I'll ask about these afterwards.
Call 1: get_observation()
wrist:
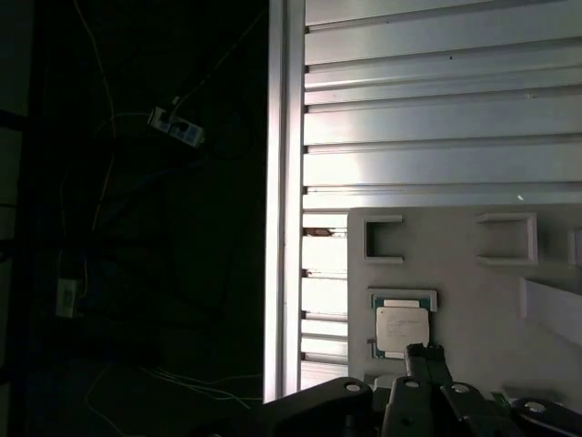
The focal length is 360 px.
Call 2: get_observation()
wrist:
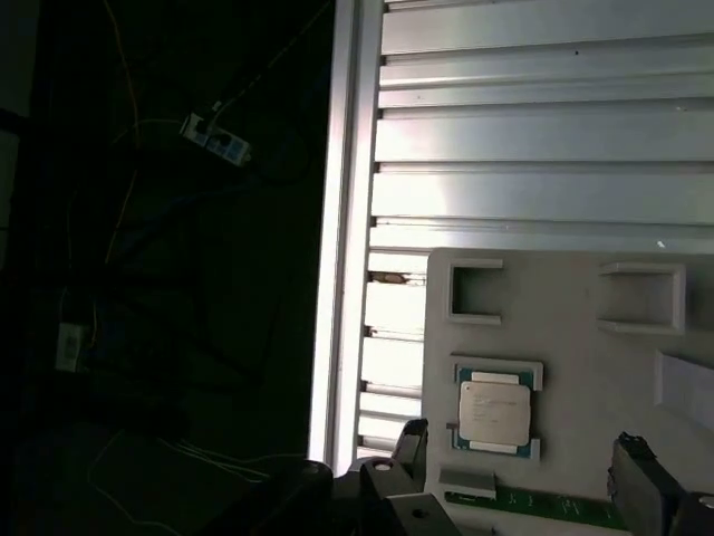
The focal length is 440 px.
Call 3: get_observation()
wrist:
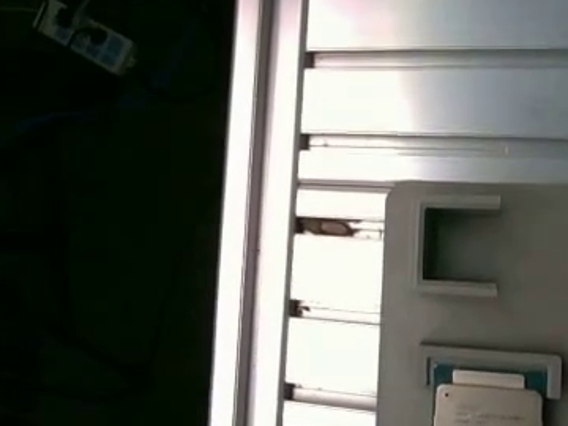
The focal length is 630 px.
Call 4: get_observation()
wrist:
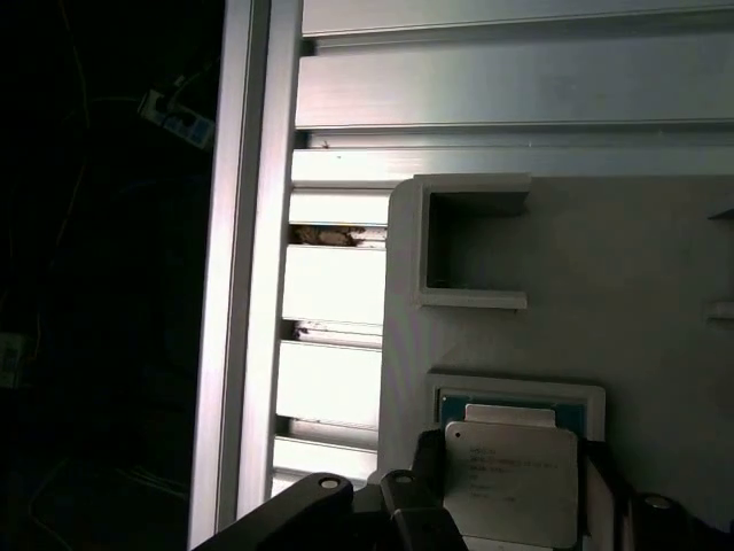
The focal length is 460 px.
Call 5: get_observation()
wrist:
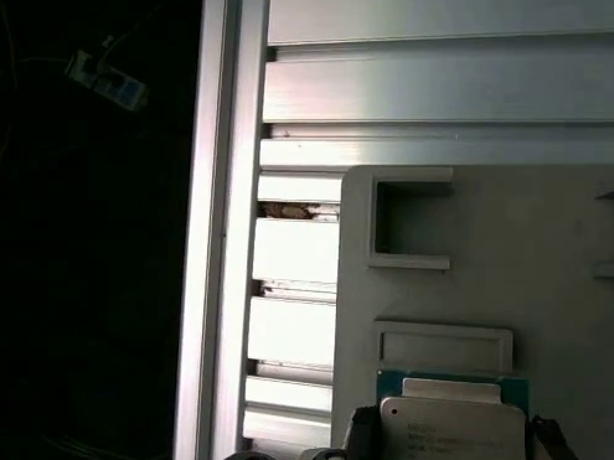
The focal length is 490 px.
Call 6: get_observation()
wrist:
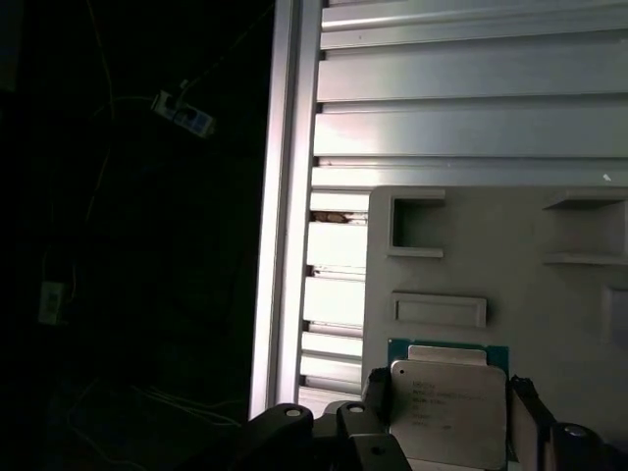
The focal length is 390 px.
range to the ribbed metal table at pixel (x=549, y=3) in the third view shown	271 mm
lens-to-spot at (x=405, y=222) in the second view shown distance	312 mm
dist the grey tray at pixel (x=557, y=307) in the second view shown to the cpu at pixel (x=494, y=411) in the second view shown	76 mm
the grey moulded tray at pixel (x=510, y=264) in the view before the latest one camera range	212 mm
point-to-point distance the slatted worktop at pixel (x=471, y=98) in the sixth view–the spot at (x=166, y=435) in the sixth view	1250 mm
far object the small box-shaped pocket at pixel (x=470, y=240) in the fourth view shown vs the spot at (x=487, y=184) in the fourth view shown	the small box-shaped pocket at pixel (x=470, y=240) in the fourth view shown
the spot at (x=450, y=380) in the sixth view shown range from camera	144 mm
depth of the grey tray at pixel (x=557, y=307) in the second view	277 mm
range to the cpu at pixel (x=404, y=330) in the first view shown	297 mm
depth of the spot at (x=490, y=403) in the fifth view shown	146 mm
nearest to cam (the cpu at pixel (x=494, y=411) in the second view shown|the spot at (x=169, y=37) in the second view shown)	the cpu at pixel (x=494, y=411) in the second view shown
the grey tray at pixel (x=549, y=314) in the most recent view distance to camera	230 mm
